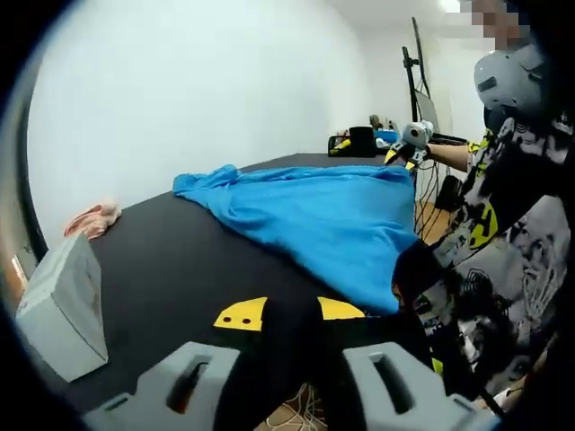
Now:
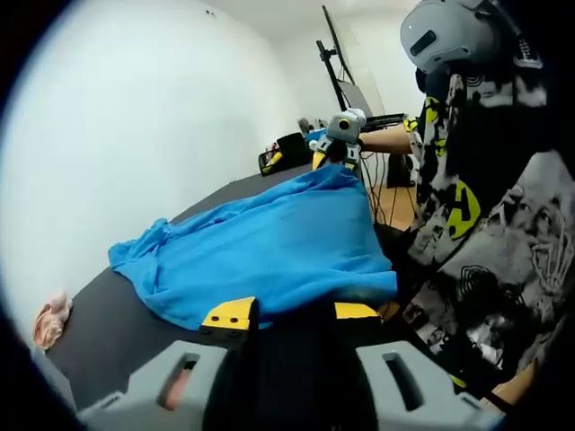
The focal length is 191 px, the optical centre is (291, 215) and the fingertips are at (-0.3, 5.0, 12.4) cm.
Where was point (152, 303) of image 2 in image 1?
[228, 221]
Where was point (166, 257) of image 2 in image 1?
[238, 192]
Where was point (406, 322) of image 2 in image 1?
[413, 308]
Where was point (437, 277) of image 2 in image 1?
[449, 276]
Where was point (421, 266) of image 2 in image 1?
[440, 266]
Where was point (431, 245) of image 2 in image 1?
[453, 251]
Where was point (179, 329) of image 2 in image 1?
[251, 242]
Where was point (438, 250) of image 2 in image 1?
[457, 256]
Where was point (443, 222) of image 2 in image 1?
[467, 233]
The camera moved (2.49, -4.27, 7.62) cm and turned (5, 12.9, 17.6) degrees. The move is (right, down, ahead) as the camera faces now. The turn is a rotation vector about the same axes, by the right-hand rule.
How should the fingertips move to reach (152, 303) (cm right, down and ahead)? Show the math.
Match in image 1: (228, 221)
Lens distortion: too large to triangulate
Depth by eye ≈ 15.4 cm
Right of the camera ≈ -15.6 cm
Down from the camera ≈ 9.8 cm
From the fingertips = (right, down, depth) − fingertips = (-15.6, 9.8, 15.4) − (-0.3, 5.0, 12.4) = (-15.3, 4.8, 3.0) cm
Would the fingertips close on that exact spot? no
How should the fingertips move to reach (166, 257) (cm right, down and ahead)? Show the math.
Match in image 1: (238, 192)
Lens distortion: too large to triangulate
Depth by eye ≈ 27.3 cm
Right of the camera ≈ -21.6 cm
Down from the camera ≈ 7.2 cm
From the fingertips = (right, down, depth) − fingertips = (-21.6, 7.2, 27.3) − (-0.3, 5.0, 12.4) = (-21.3, 2.2, 14.9) cm
Would the fingertips close on that exact spot? no
